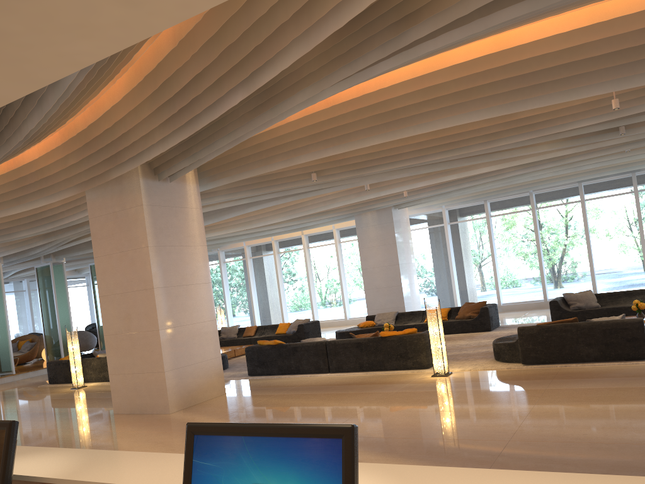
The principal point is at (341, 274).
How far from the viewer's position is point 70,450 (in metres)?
2.38

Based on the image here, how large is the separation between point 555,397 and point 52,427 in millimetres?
7160

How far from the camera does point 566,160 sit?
12.0m

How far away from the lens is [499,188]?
16.5 m

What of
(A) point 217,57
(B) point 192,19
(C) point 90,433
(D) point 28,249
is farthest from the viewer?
(D) point 28,249

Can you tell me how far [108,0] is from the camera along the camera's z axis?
1783 mm

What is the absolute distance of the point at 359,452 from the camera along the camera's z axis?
5246 millimetres

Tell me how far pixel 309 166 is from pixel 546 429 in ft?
21.6

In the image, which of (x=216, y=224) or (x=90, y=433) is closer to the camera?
(x=90, y=433)

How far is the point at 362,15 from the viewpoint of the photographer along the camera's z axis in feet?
15.6

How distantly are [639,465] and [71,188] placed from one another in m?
8.41

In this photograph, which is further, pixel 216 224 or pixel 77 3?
pixel 216 224

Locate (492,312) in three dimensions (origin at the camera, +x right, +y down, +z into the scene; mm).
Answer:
(3502, 884, 13008)

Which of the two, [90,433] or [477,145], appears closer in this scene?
[90,433]

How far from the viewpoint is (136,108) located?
6.48 metres

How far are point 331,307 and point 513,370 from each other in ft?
42.1

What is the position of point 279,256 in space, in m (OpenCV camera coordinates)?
(-2.42, -0.70, 21.62)

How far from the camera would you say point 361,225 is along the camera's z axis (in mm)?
16849

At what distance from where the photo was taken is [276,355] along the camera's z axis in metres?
10.5

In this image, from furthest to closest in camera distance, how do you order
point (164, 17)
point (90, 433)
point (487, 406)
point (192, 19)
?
point (90, 433)
point (487, 406)
point (192, 19)
point (164, 17)

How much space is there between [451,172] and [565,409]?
24.1ft

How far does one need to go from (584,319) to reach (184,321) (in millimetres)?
8180

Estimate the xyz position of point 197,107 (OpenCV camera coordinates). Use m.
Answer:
(-1.54, -1.77, 5.94)
